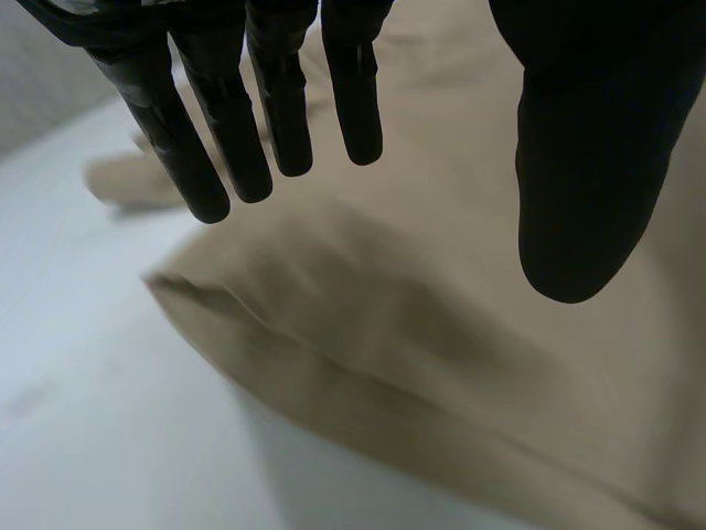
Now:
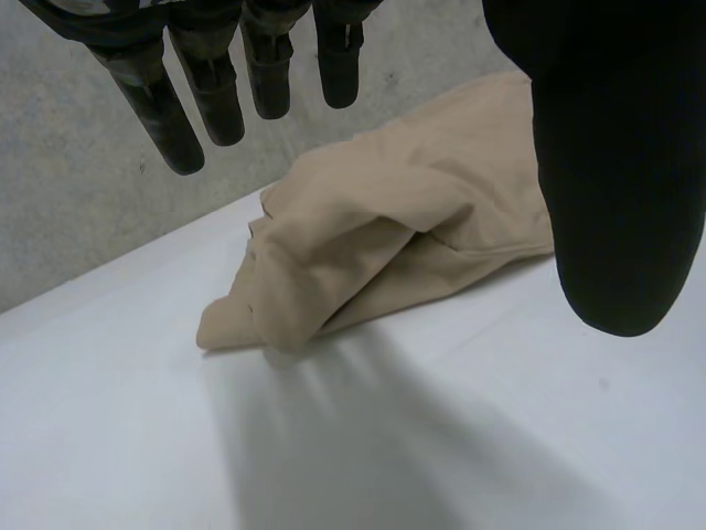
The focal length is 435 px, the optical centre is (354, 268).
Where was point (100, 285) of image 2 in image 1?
[11, 173]
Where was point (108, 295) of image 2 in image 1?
[22, 180]
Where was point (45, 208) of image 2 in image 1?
out of view
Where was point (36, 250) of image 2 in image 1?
out of view
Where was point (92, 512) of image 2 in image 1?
[46, 315]
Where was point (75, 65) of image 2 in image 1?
out of view
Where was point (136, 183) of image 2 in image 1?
[25, 68]
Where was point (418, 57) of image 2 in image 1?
out of view
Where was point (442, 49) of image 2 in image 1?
out of view
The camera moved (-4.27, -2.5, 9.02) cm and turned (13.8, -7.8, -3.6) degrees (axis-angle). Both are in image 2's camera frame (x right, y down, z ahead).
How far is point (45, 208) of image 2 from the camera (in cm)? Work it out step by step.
Same point in image 1: out of view, so can't triangulate
Depth ~ 57.8 cm
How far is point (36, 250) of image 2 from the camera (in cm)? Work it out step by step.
Same point in image 1: out of view, so can't triangulate
Depth ~ 58.8 cm
